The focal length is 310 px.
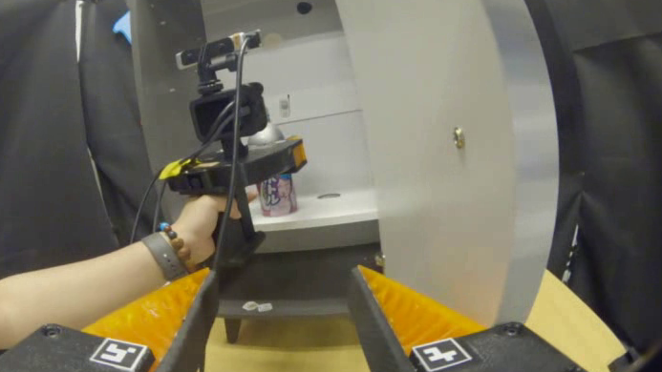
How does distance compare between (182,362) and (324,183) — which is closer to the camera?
(182,362)

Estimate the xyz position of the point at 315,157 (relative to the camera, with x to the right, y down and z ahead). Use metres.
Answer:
(-0.035, -0.075, 0.718)

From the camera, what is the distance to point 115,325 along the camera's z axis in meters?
0.080

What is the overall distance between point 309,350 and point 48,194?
98.5 cm

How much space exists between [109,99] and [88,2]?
22.63 inches

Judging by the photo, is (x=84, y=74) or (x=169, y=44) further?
(x=84, y=74)

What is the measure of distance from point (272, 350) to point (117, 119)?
1.000 metres

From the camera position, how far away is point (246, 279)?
2.104 feet

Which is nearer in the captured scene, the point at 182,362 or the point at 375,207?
the point at 182,362

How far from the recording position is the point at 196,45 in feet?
1.938

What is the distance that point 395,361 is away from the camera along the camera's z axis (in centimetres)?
8.0

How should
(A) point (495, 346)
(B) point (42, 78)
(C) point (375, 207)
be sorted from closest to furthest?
(A) point (495, 346) → (C) point (375, 207) → (B) point (42, 78)

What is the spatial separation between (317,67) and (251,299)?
591 mm

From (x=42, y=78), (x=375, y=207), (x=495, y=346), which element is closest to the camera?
(x=495, y=346)

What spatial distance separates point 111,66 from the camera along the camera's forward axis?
2.789 ft

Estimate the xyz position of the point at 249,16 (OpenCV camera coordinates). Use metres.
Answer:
(-0.185, -0.467, 0.619)

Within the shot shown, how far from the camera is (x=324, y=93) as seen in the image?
67.5cm

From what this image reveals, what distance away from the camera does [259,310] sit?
0.519 meters

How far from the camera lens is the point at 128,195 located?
0.963 meters

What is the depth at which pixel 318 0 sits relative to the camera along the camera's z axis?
0.603 m

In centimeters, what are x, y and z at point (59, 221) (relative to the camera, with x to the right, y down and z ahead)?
(-92.2, 17.8, 74.8)

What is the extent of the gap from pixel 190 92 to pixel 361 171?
0.438 meters

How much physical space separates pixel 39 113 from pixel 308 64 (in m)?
0.956
